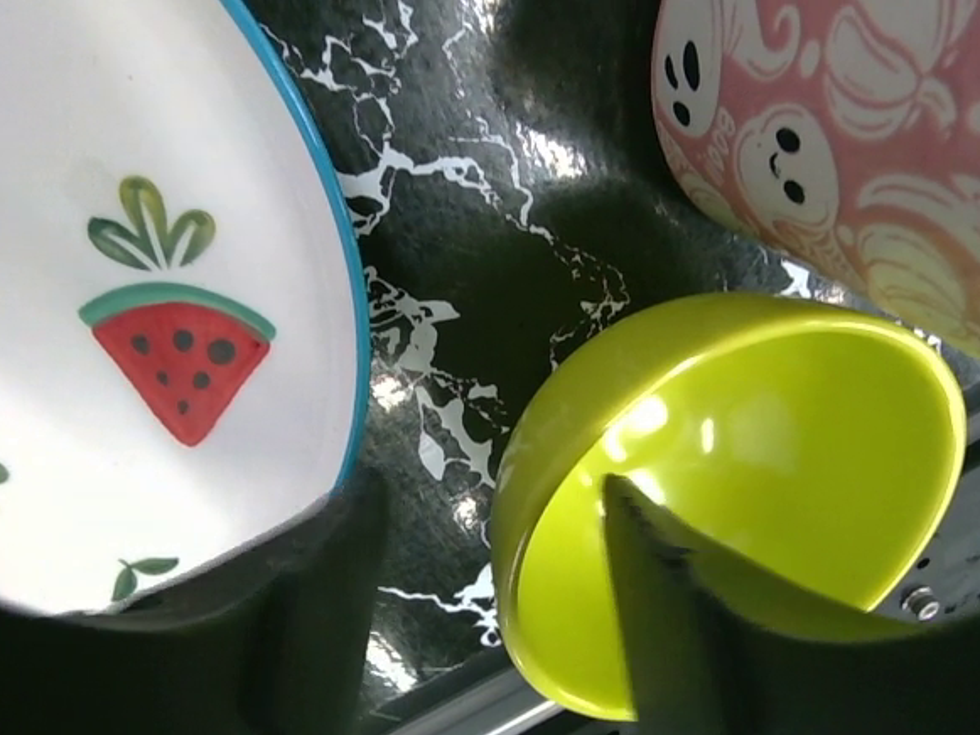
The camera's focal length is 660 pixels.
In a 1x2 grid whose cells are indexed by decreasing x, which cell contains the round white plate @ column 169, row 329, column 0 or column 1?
column 1
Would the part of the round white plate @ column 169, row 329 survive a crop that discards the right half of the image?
yes
